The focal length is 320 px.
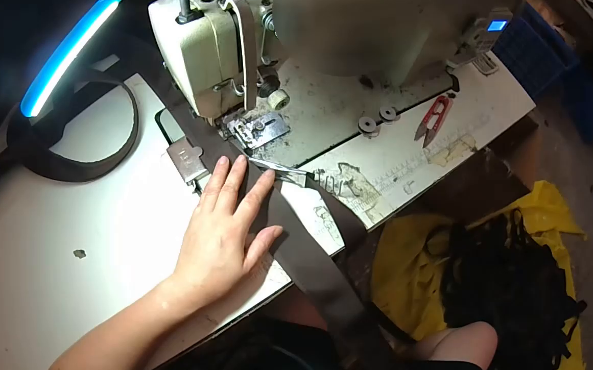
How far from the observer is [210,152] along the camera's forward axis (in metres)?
0.391

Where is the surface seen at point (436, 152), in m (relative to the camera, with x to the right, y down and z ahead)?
(0.210, -0.055, 0.445)

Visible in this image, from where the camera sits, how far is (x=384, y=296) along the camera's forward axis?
3.495 feet

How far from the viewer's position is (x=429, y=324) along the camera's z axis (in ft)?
3.318

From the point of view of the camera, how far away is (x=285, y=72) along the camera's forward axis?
45.5cm

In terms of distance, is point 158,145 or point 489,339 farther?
point 489,339

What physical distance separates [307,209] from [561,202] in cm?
177.6

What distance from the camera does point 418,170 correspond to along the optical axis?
1.410 ft

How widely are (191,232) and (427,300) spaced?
102.3 centimetres

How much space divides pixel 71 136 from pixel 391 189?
48.2 centimetres

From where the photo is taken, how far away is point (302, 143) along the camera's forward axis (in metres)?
0.421

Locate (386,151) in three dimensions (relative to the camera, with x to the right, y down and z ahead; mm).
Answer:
(126, -50, 432)

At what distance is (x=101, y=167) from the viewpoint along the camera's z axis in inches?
13.60

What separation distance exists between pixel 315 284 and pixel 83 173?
1.072 feet

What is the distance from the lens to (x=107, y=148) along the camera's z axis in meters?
0.422

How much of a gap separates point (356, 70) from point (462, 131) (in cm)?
19.9

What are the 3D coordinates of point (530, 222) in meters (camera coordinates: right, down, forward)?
(1.169, 0.125, 1.254)

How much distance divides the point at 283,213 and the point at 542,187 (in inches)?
64.55

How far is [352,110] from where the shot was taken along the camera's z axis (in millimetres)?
450
